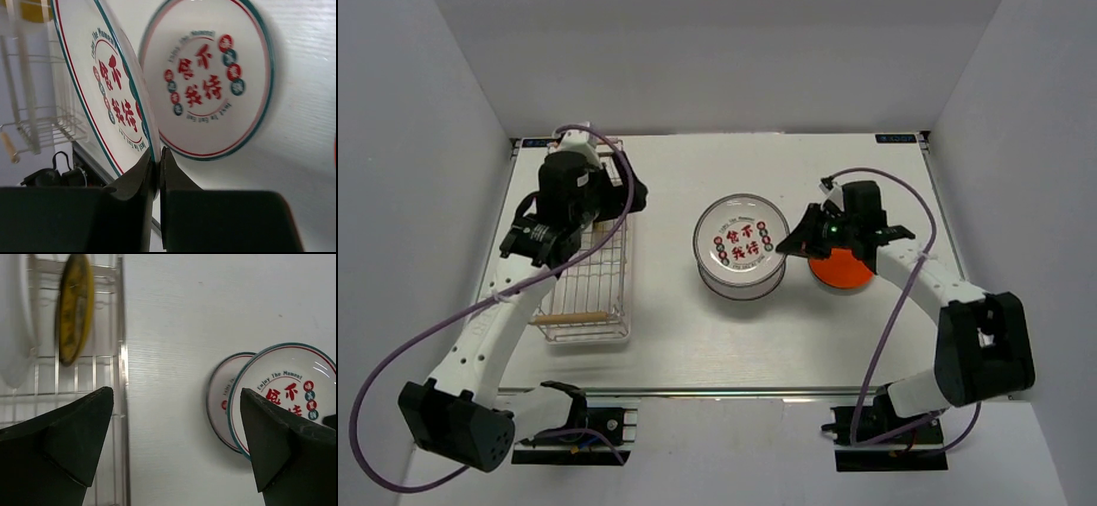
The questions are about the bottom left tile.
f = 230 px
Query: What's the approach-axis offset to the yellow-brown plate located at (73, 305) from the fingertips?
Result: The axial distance from the jaws to the yellow-brown plate located at (73, 305) is 7.9in.
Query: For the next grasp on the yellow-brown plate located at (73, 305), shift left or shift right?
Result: The yellow-brown plate located at (73, 305) lies to the gripper's left.
